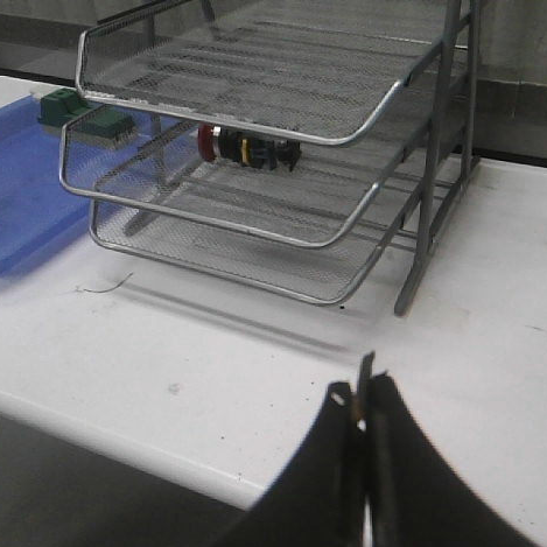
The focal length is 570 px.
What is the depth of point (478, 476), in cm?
35.8
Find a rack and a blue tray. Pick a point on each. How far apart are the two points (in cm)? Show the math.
Rack: pixel (355, 81), depth: about 44.9 cm
Blue tray: pixel (34, 212), depth: about 58.2 cm
Difference across the image: about 33.4 cm
Depth difference = 58.2 - 44.9 = 13.3 cm
Distance = sqrt(difference across the image^2 + depth difference^2) = sqrt(33.4^2 + 13.3^2) = 36.0 cm
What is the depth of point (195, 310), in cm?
47.4
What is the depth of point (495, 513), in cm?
7.0
